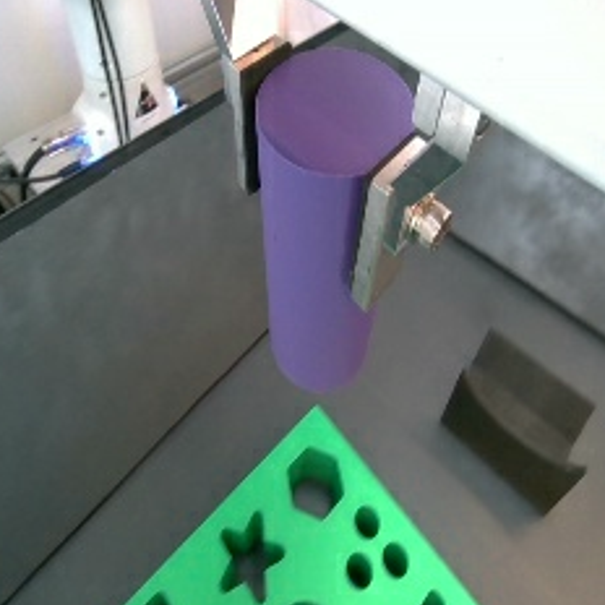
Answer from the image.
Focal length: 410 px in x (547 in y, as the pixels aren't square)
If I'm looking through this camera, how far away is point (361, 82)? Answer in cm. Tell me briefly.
14.0 centimeters.

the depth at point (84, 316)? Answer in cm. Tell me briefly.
About 39.2 centimeters.

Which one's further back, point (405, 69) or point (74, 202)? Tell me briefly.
Point (405, 69), by depth.

